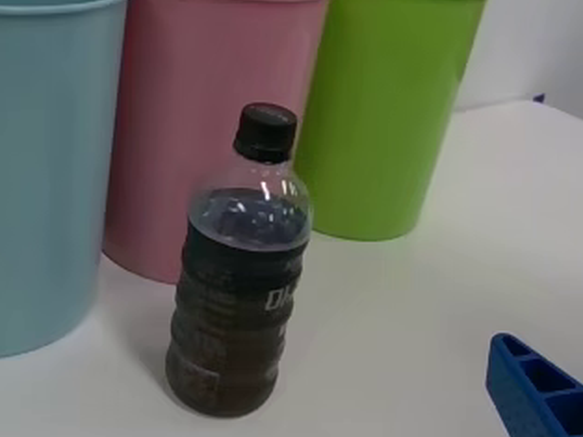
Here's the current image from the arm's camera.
<question>How much jaw opening does the bottle seen at (242,257) require?
1: 9.6 centimeters
2: 6.4 centimeters</question>
<answer>2</answer>
<question>Tell me which of the pink bin seen at (195,38) and the bottle seen at (242,257) is more distant from the lens.
1: the bottle
2: the pink bin</question>
<answer>2</answer>
